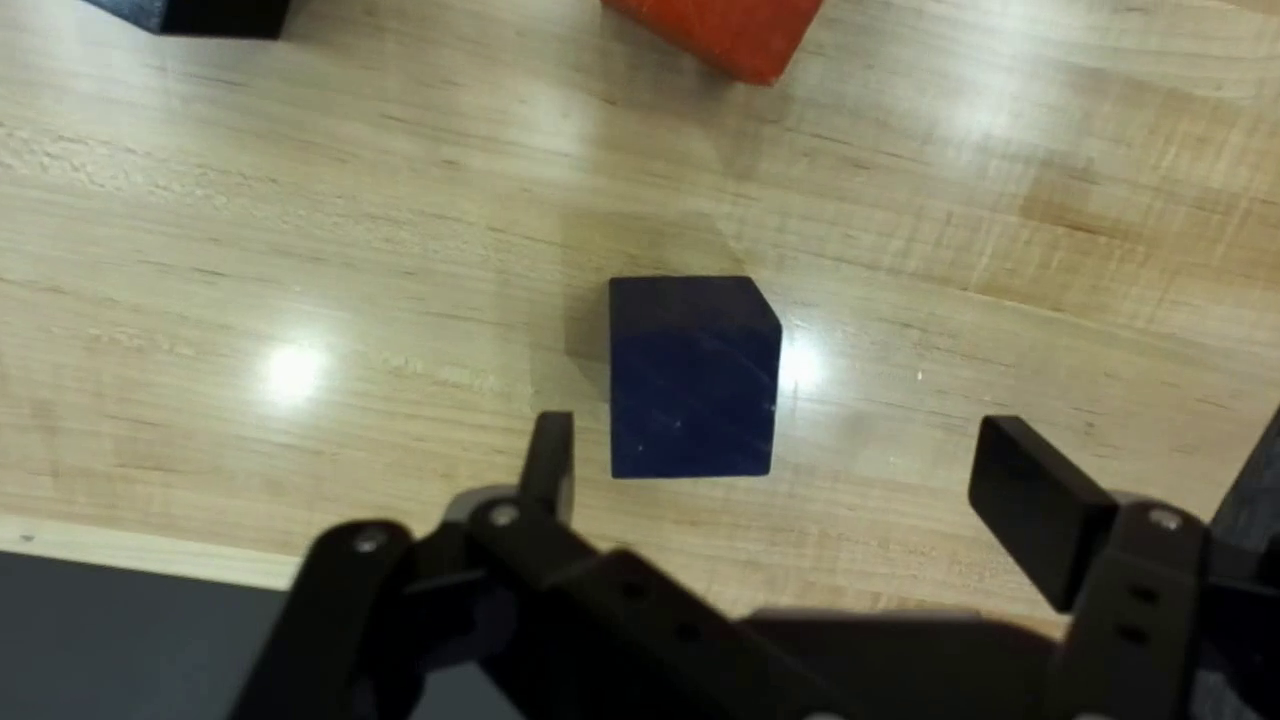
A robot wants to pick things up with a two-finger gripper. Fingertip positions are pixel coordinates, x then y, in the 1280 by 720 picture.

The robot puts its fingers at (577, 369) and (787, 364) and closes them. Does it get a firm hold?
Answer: Yes

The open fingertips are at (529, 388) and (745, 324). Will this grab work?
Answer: No

